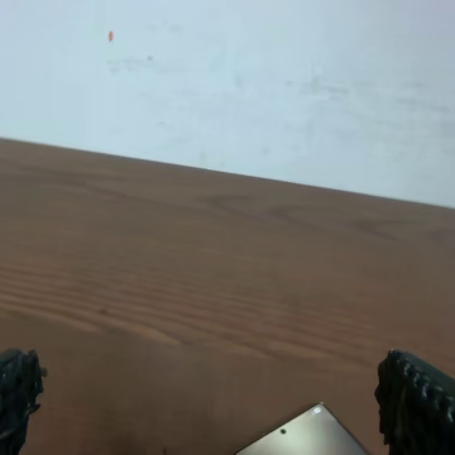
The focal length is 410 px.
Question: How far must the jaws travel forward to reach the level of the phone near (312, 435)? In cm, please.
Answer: It's 10.3 cm.

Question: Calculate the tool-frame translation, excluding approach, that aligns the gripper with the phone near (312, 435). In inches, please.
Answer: Move the gripper 2.6 in to the right and 6.2 in down.

